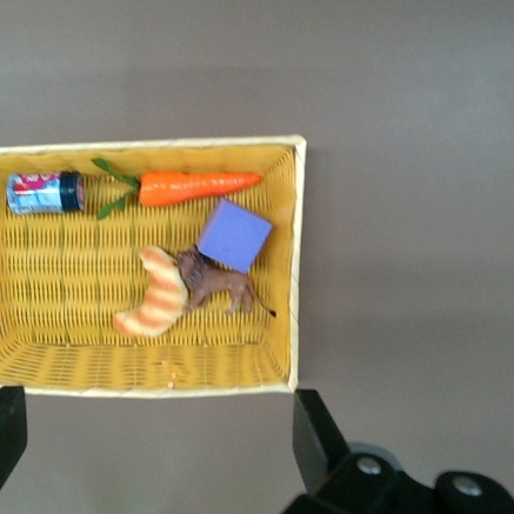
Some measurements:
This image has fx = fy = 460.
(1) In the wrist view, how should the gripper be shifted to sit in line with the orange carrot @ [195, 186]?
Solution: Shift 0.6 inches to the right and 2.8 inches up.
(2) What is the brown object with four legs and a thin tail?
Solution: A toy lion.
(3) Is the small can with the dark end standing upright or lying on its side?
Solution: It is lying on its side.
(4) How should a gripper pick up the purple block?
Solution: Grip it by two opposite sides.
